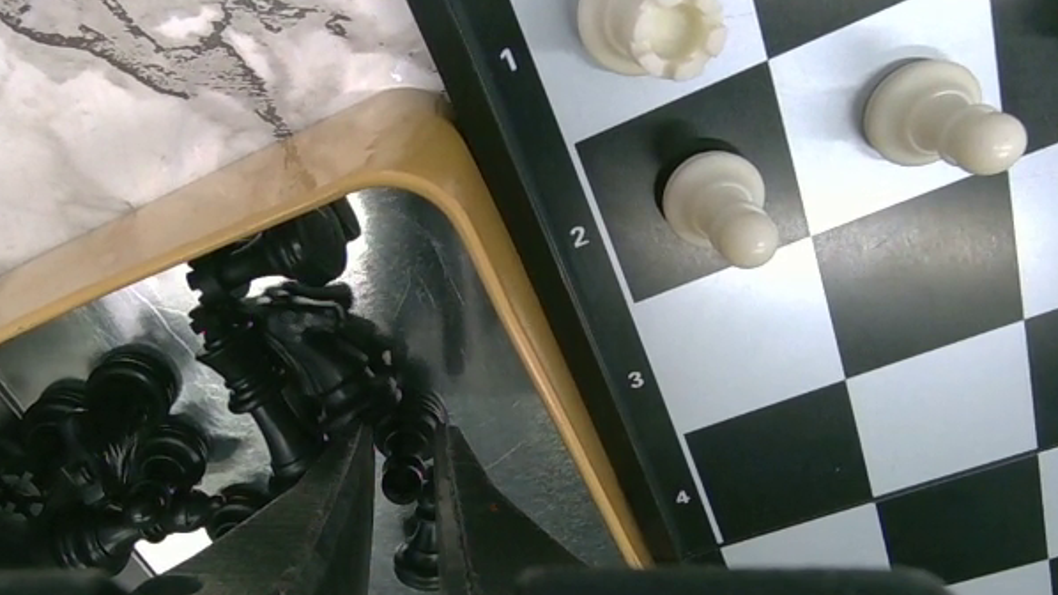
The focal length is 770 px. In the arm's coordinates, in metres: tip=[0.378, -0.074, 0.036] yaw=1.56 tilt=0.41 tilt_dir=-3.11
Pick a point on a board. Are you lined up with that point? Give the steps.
Board: pixel (922, 353)
Where the gripper would land: (406, 410)
Gap right in the image: about 0.097 m
Gap up in the image: about 0.020 m
Image right, in the arm's axes = (cos(yaw), sin(yaw)) = (cos(1.56), sin(1.56)) = (0.011, 1.000)
Image up, in the arm's axes = (-sin(yaw), cos(yaw)) = (-1.000, 0.011)
Move = gap right * image right + gap up * image up = 0.097 * (0.011, 1.000) + 0.020 * (-1.000, 0.011) = (-0.019, 0.097) m
New position = tip + move = (0.378, -0.074) + (-0.019, 0.097) = (0.359, 0.023) m
Distance to move = sqrt((-0.019)^2 + 0.097^2) = 0.099 m
Lined up (within 0.02 m)? 0.099 >= 0.02, so no
